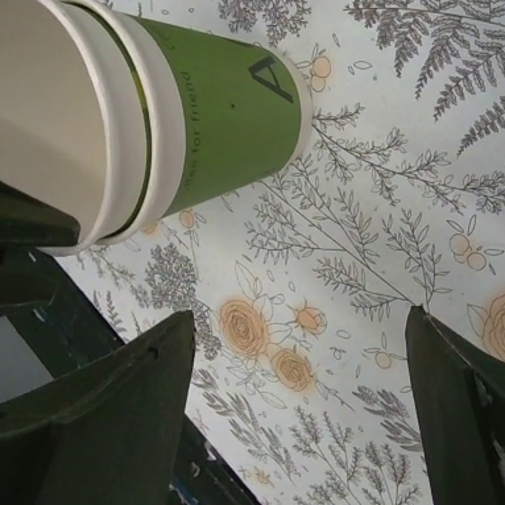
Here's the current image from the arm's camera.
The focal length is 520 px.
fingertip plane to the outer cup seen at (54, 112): 0.087 m
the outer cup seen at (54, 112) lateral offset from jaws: left by 0.095 m
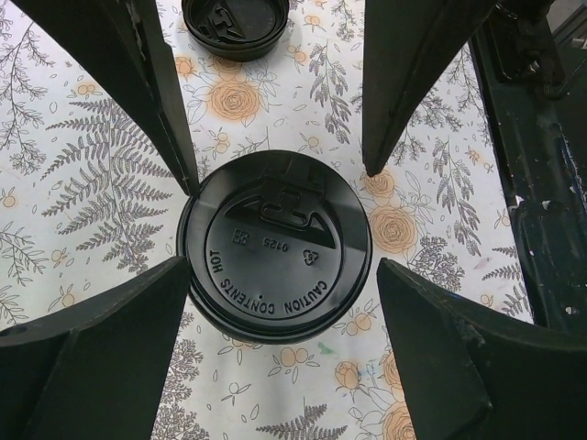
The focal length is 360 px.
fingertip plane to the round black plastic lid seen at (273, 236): 0.013 m
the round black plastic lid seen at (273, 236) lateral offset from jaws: left by 0.004 m
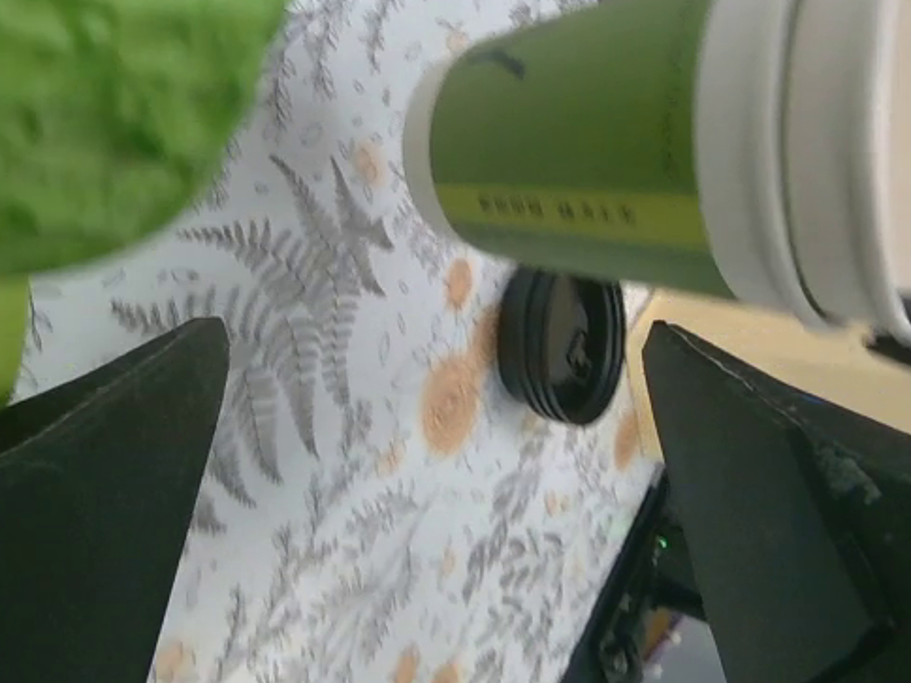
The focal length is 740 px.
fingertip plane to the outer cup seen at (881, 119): 0.008 m
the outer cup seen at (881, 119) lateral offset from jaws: right by 0.070 m
